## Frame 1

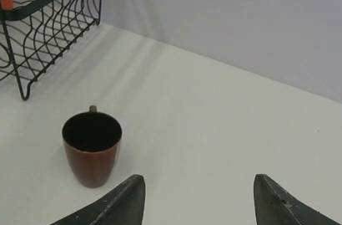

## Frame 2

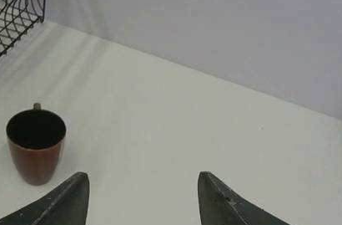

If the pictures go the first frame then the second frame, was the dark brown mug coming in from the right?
Yes
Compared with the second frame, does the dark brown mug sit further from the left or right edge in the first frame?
Left
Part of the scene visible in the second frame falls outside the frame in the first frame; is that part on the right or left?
Right
